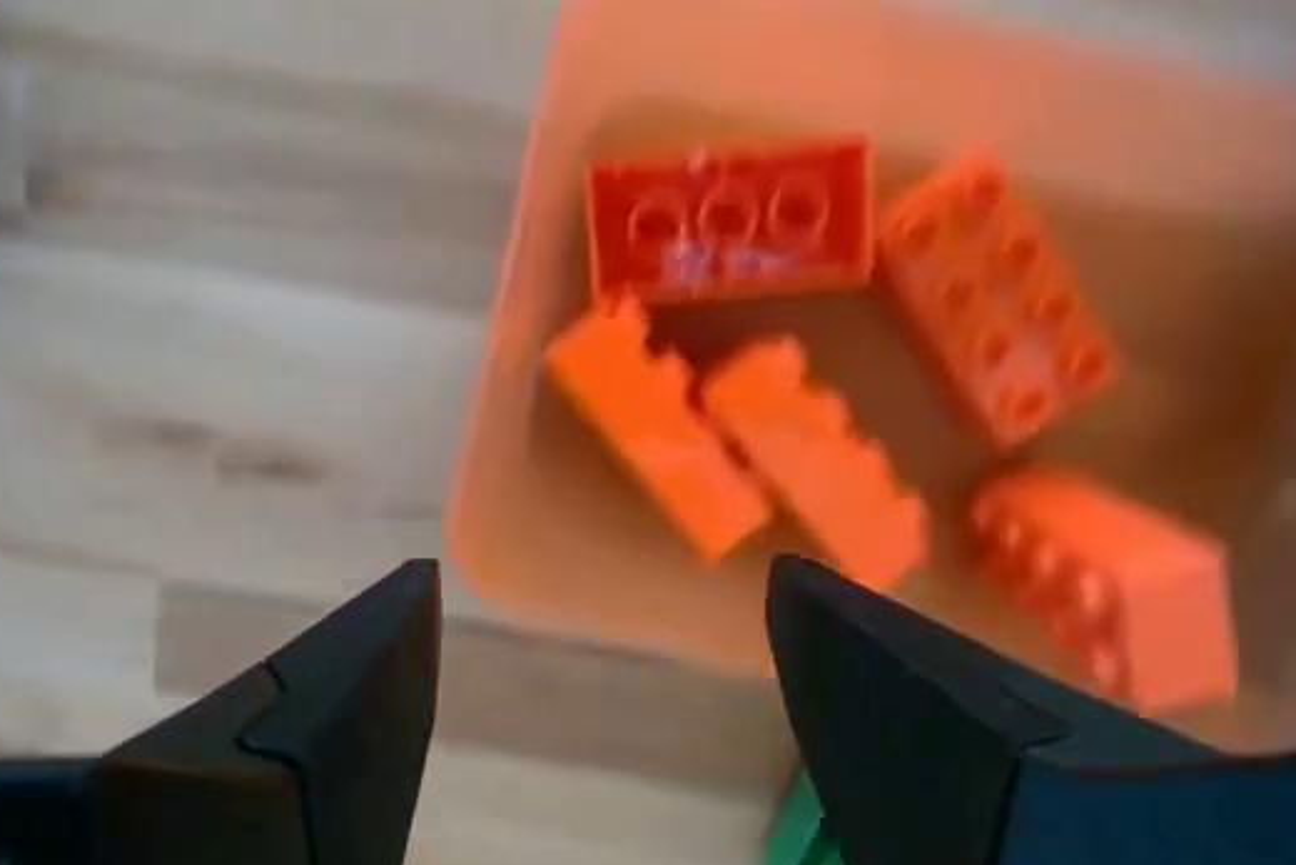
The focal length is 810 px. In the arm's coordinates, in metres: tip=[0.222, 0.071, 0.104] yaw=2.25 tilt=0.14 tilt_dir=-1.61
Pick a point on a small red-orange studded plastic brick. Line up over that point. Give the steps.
Small red-orange studded plastic brick: at (978, 272)
Going straight down, the gripper lands at: (620, 435)
Error right in the image ≈ 0.080 m
Error up in the image ≈ 0.038 m
Image right, in the arm's axes = (cos(yaw), sin(yaw)) = (cos(2.25), sin(2.25)) = (-0.628, 0.778)
Image up, in the arm's axes = (-sin(yaw), cos(yaw)) = (-0.778, -0.628)
Move = error right × image right + error up × image up = 0.080 × (-0.628, 0.778) + 0.038 × (-0.778, -0.628) = (-0.080, 0.038) m
Target = tip + move = (0.222, 0.071) + (-0.080, 0.038) = (0.142, 0.109) m
Distance to move = √((-0.080)² + 0.038²) = 0.089 m
Lined up before the move (within 0.02 m)? 0.089 ≥ 0.02, so no
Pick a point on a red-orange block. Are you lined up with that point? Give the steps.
Red-orange block: at (1110, 572)
Going straight down, the gripper lands at: (620, 435)
Error right in the image ≈ 0.101 m
Error up in the image ≈ -0.020 m
Image right, in the arm's axes = (cos(yaw), sin(yaw)) = (cos(2.25), sin(2.25)) = (-0.628, 0.778)
Image up, in the arm's axes = (-sin(yaw), cos(yaw)) = (-0.778, -0.628)
Move = error right × image right + error up × image up = 0.101 × (-0.628, 0.778) + (-0.020) × (-0.778, -0.628) = (-0.048, 0.091) m
Target = tip + move = (0.222, 0.071) + (-0.048, 0.091) = (0.174, 0.162) m
Distance to move = √((-0.048)² + 0.091²) = 0.103 m
Lined up (within 0.02 m)? 0.103 ≥ 0.02, so no
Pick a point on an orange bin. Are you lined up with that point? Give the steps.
Orange bin: at (1160, 153)
Going straight down, the gripper lands at: (620, 435)
Error right in the image ≈ 0.129 m
Error up in the image ≈ 0.066 m
Image right, in the arm's axes = (cos(yaw), sin(yaw)) = (cos(2.25), sin(2.25)) = (-0.628, 0.778)
Image up, in the arm's axes = (-sin(yaw), cos(yaw)) = (-0.778, -0.628)
Move = error right × image right + error up × image up = 0.129 × (-0.628, 0.778) + 0.066 × (-0.778, -0.628) = (-0.132, 0.059) m
Target = tip + move = (0.222, 0.071) + (-0.132, 0.059) = (0.090, 0.130) m
Distance to move = √((-0.132)² + 0.059²) = 0.145 m
Lined up (within 0.02 m)? 0.145 ≥ 0.02, so no
